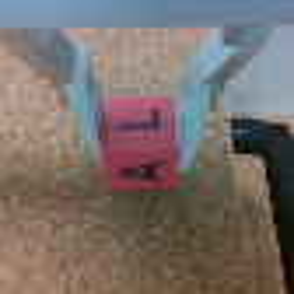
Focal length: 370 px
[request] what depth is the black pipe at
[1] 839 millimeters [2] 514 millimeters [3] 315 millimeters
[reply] 3
